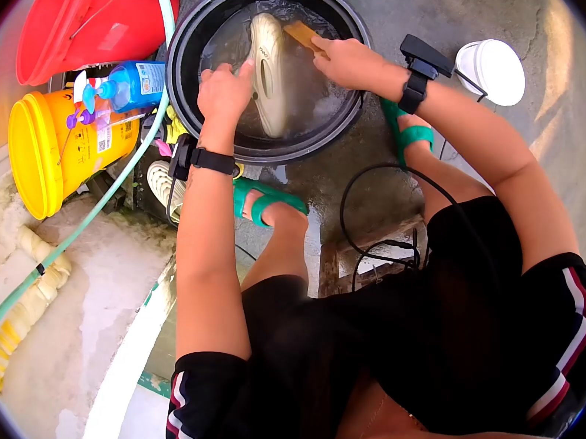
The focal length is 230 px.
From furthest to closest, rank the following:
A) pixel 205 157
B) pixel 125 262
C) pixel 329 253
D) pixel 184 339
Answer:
pixel 329 253
pixel 125 262
pixel 205 157
pixel 184 339

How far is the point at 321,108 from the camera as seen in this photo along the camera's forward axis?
0.42 meters

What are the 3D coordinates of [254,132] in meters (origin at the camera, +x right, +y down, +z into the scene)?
(-0.085, -0.192, 0.476)

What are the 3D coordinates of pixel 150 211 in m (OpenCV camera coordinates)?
(-0.523, -0.028, 0.723)

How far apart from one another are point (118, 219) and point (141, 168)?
207mm

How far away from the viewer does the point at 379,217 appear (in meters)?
0.71

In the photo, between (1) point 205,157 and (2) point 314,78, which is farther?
(2) point 314,78

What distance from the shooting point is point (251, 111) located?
0.46 meters

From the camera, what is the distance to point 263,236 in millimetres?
766

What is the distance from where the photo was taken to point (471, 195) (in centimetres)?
23.7

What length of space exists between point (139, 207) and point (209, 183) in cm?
66.5

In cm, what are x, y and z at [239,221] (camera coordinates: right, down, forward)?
(-17.8, 0.8, 74.1)

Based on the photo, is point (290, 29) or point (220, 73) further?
point (290, 29)

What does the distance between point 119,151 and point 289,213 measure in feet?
1.78

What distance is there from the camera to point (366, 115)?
1.768 feet

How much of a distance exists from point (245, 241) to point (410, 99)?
0.68m

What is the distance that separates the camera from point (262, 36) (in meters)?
0.31

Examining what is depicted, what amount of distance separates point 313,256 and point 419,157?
504 mm

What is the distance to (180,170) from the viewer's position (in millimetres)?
296

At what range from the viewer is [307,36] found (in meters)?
0.32

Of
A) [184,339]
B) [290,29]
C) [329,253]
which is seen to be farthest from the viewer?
[329,253]

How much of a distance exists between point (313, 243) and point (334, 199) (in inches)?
7.45

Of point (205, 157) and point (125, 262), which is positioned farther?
point (125, 262)
